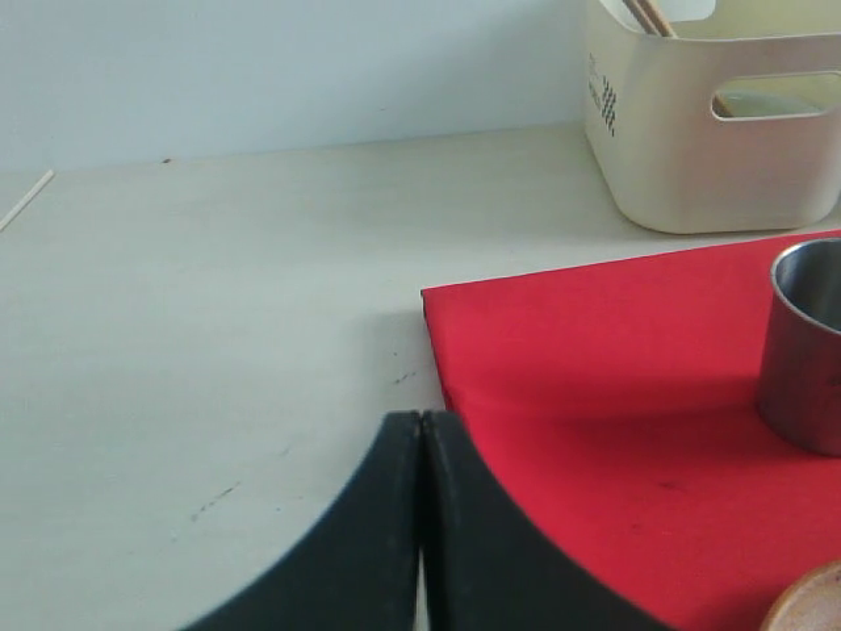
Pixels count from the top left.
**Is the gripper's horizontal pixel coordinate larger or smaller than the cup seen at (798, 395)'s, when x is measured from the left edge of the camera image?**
smaller

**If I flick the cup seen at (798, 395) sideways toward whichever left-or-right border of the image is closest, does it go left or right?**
right

